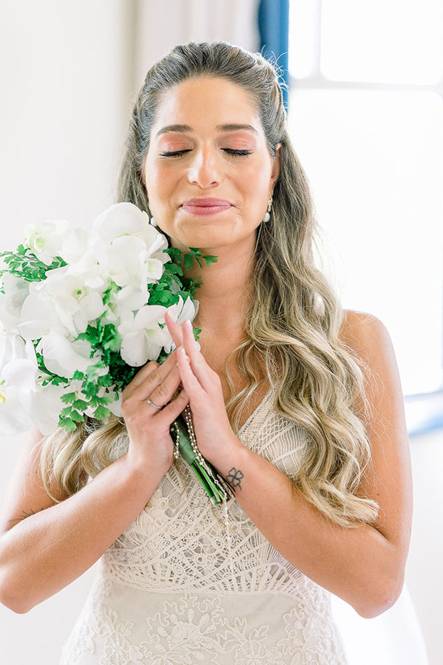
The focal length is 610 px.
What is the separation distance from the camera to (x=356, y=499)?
3.82ft

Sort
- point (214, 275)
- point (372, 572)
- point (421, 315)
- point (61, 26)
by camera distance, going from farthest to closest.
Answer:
point (421, 315)
point (61, 26)
point (214, 275)
point (372, 572)

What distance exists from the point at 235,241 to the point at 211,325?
24 centimetres

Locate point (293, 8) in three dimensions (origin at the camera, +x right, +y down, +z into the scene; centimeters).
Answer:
(31, -140, 263)

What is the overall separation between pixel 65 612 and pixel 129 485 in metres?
1.13

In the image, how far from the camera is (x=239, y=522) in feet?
3.98

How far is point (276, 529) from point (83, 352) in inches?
19.5

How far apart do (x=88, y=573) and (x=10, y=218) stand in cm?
119

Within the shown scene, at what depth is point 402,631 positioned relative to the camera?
152 cm

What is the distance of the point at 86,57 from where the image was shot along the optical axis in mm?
1943

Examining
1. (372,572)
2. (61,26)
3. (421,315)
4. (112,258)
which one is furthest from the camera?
(421,315)

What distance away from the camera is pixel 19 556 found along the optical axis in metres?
1.21

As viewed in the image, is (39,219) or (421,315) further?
(421,315)

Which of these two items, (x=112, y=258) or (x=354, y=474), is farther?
(x=354, y=474)

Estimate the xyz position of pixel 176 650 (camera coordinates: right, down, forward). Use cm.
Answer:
(-9, 63, 120)

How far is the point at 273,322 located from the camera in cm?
142

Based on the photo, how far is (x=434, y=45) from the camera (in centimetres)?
301

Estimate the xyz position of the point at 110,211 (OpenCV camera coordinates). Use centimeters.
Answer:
(-18, -20, 100)

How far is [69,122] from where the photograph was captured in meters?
1.92

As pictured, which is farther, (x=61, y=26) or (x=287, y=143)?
(x=61, y=26)

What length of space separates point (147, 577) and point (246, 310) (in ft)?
2.07

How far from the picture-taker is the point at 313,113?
9.41 feet

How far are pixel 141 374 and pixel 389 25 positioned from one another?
261 cm
